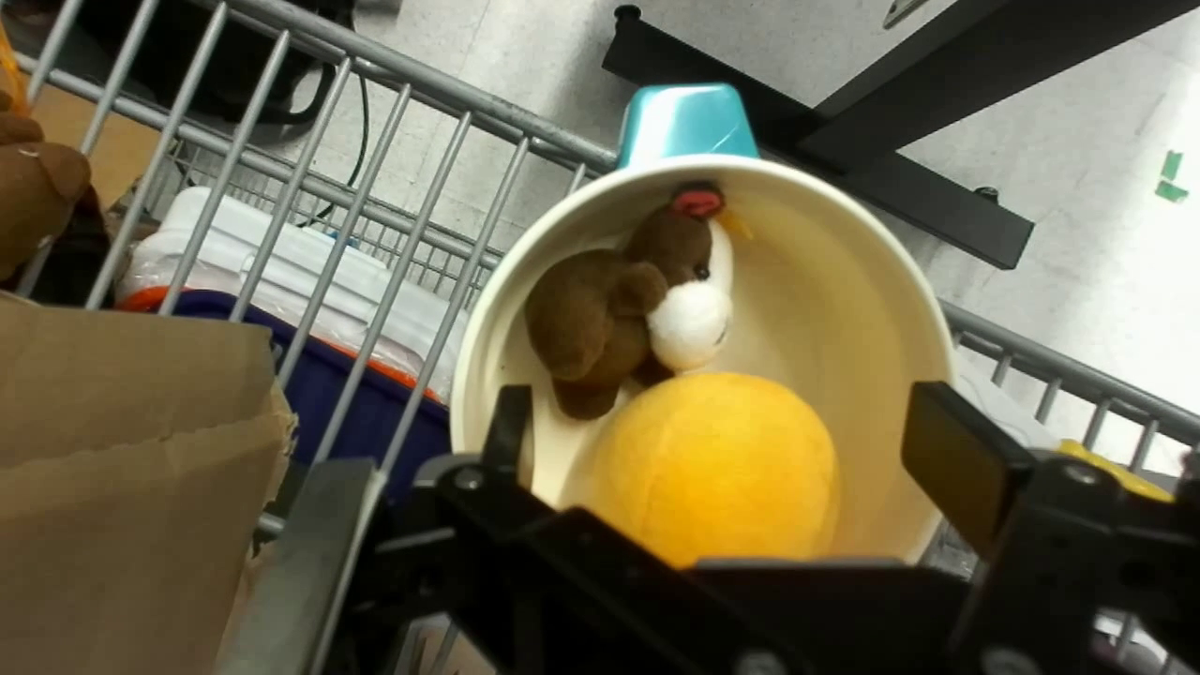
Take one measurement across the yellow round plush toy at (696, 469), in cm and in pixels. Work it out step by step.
Physical span ≈ 6.3 cm
Opposite edges: (594, 476), (838, 461)
Span in the image = √((838 - 594)² + (476 - 461)²) = 244 px
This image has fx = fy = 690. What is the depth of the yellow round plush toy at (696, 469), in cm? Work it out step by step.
Distance = focal length · physical span / span in the image = 690 · 6.3 / 244 = 17.8 cm
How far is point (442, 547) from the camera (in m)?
0.111
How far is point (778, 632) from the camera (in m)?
0.079
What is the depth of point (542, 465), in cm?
20.0
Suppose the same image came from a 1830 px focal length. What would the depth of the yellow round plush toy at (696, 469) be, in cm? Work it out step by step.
Distance = focal length · physical span / span in the image = 1830 · 6.3 / 244 = 47.2 cm
